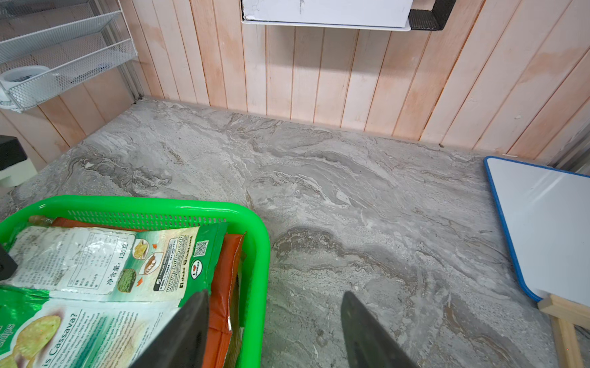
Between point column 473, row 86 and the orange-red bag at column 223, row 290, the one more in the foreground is the orange-red bag at column 223, row 290.
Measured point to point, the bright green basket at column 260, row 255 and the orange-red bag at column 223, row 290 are 5.7 centimetres apart.
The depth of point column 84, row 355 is 23.1 centimetres.
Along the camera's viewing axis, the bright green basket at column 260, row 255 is 27.1 centimetres out.
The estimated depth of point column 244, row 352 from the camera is 21.3 centimetres.
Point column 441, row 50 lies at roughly 49.6 centimetres from the camera.
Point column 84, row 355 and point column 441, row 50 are 74.3 centimetres apart.
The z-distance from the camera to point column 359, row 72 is 55.4 centimetres.
